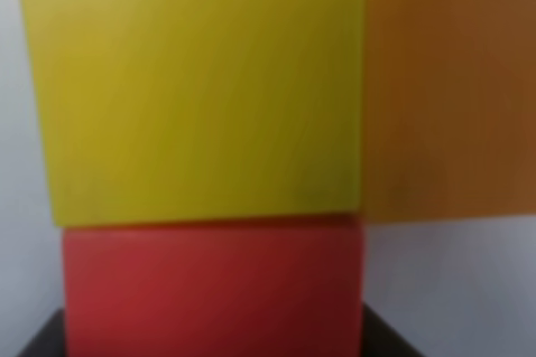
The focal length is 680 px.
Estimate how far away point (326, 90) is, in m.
0.094
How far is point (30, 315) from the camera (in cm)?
14.9
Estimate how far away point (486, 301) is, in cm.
15.0
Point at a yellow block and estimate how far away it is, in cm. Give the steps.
Location: (193, 22)
Edges: (33, 61), (360, 61)
Apparent span = 360 - 33 = 327 px
Actual span: about 4.4 cm
Distance = focal length * actual span / apparent span = 680 * 4.4 / 327 = 9.1 cm
